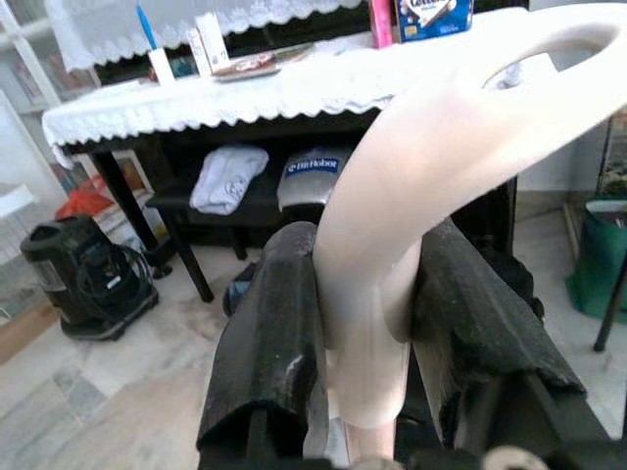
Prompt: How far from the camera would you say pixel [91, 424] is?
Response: 107.7 cm.

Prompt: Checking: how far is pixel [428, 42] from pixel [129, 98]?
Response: 85.0 cm.

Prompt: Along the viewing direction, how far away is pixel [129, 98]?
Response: 114.3 cm.

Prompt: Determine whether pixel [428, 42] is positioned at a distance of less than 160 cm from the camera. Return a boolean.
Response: True

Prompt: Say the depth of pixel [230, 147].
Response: 113.8 cm.

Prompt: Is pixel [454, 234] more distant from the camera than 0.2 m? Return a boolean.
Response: False

